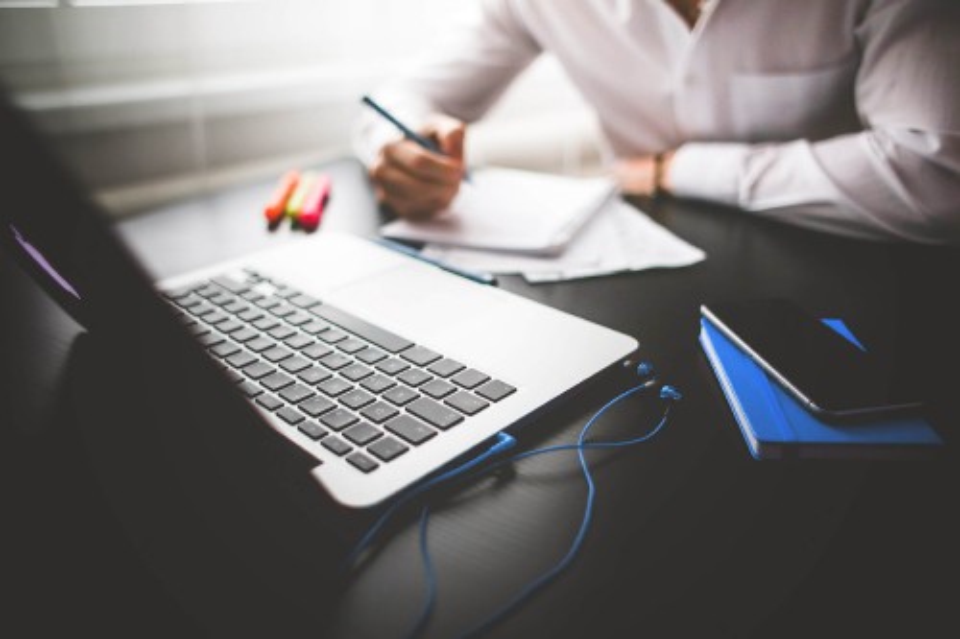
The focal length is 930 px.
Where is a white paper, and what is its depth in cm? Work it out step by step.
Pixel: (588, 250)
Endpoints: (427, 256), (703, 252)
Apparent size = sqrt((703 - 427)**2 + (256 - 252)**2) = 276 px
Real size ~ 22.6 cm
Depth = focal length * real size / apparent size = 930 * 22.6 / 276 = 76.2 cm
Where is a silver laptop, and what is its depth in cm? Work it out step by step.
Pixel: (384, 355)
Endpoints: (185, 321), (626, 355)
Apparent size = sqrt((626 - 185)**2 + (355 - 321)**2) = 442 px
Real size ~ 27.2 cm
Depth = focal length * real size / apparent size = 930 * 27.2 / 442 = 57.2 cm
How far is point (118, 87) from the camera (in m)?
1.068
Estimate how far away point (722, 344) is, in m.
0.571
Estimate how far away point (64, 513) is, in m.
0.467
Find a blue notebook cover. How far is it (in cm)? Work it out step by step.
Pixel: (799, 425)
Endpoints: (703, 350), (928, 453)
Apparent size = sqrt((928 - 703)**2 + (453 - 350)**2) = 247 px
Real size ~ 13.0 cm
Depth = focal length * real size / apparent size = 930 * 13.0 / 247 = 48.9 cm
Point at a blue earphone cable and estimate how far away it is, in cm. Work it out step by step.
Pixel: (505, 461)
Endpoints: (348, 565), (678, 396)
Apparent size = sqrt((678 - 348)**2 + (565 - 396)**2) = 371 px
Real size ~ 19.4 cm
Depth = focal length * real size / apparent size = 930 * 19.4 / 371 = 48.6 cm
